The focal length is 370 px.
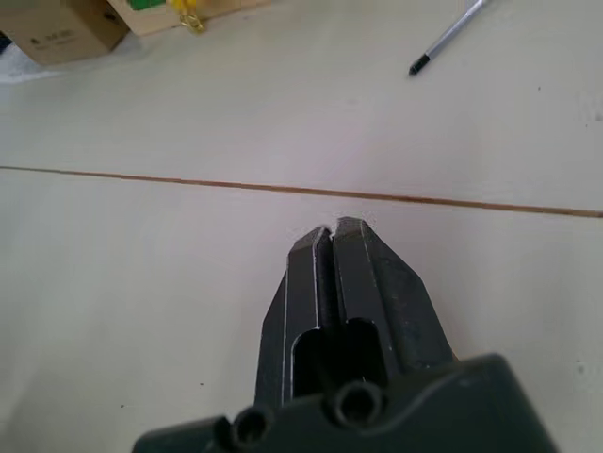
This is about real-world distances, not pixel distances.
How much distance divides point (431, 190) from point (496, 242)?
3.3 cm

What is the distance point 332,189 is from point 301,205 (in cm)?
1.6

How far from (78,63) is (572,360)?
1.703 ft

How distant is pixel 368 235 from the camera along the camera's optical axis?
0.080 meters

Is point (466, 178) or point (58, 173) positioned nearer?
point (466, 178)

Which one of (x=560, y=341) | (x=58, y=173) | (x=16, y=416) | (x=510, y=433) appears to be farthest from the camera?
(x=58, y=173)

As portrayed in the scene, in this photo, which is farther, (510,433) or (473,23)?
(473,23)

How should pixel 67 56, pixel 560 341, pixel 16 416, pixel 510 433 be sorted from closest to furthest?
pixel 510 433, pixel 560 341, pixel 16 416, pixel 67 56

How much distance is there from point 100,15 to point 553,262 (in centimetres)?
46.4

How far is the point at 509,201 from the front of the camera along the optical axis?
0.134 m

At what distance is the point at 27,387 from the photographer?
0.628 ft

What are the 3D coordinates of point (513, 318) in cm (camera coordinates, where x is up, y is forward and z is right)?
(-2.9, 11.4, 6.5)

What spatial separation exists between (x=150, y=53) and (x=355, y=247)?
1.213ft

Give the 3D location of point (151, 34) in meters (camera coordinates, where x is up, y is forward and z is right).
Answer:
(0.196, 0.384, -0.156)

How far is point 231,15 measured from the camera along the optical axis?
1.055ft

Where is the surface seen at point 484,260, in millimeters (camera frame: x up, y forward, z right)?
(-12, 126, 62)

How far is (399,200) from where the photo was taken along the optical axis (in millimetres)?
153

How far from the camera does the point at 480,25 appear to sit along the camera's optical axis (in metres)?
0.199

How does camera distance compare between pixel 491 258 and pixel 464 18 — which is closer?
pixel 491 258

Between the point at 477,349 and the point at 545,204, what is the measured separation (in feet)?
0.189

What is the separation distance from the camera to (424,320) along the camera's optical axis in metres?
0.062

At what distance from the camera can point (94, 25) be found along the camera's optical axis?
1.281ft

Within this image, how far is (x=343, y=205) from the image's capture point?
0.163 m
